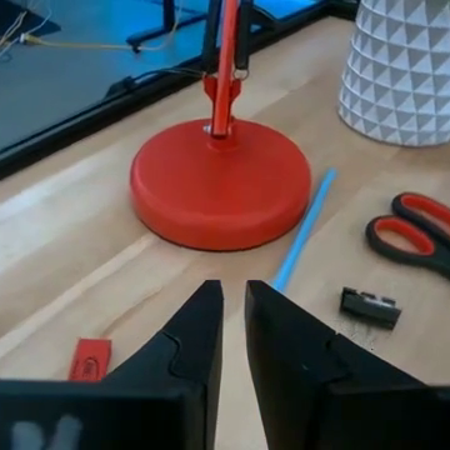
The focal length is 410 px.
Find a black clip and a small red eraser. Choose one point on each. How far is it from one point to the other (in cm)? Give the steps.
Black clip: at (369, 306), depth ≈ 24.4 cm
Small red eraser: at (94, 349), depth ≈ 23.2 cm
Offset in the image plane ≈ 16.5 cm
Depth offset = 24.4 - 23.2 = 1.2 cm
Distance = sqrt(offset in the image plane^2 + depth offset^2) = sqrt(16.5^2 + 1.2^2) = 16.5 cm
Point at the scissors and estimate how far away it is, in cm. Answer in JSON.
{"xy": [449, 250], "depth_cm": 27.9}
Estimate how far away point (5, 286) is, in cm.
26.9
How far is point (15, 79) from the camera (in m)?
2.51
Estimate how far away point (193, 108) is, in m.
0.44
